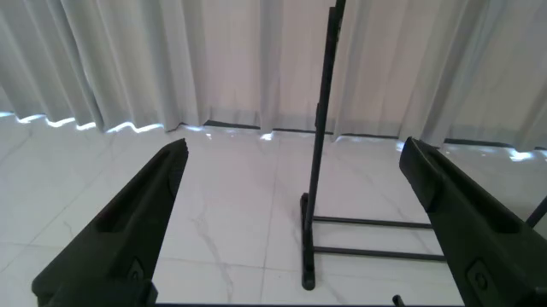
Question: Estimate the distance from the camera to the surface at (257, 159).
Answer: 4.6 ft.

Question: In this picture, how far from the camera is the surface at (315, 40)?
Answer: 4.4 ft.

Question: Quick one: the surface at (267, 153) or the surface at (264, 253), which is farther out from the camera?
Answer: The surface at (267, 153).

